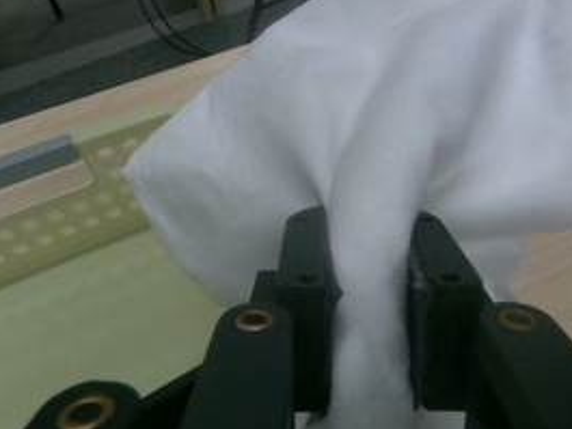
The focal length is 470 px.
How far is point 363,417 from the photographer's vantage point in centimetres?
8.1

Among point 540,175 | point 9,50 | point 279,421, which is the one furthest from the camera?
point 9,50

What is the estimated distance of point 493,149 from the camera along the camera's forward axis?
107 mm

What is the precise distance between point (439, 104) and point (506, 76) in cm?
2.7

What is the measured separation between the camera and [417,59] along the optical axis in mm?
107

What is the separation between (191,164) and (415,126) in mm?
66

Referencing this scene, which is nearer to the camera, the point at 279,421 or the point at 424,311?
the point at 279,421

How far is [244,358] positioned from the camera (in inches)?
2.47

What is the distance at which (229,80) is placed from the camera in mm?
136

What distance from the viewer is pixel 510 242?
11.9 centimetres

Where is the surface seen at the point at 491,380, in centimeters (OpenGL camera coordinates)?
(2.9, -2.3, -6.4)

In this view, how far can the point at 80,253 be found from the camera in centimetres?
32.3

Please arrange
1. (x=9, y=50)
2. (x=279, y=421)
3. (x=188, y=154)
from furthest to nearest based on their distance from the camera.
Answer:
(x=9, y=50), (x=188, y=154), (x=279, y=421)

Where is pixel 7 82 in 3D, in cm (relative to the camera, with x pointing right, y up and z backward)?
(-86.3, 41.0, -150.6)

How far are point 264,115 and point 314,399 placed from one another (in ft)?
0.24

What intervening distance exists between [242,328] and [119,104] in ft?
1.24

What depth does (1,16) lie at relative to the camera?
1.72m

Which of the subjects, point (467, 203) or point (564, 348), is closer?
point (564, 348)

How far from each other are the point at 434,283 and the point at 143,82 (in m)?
0.39

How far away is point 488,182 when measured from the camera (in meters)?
0.11

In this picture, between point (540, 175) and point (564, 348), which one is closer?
point (564, 348)

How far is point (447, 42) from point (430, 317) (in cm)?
6.7

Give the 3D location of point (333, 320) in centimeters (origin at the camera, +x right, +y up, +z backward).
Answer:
(0.9, -2.0, -8.7)
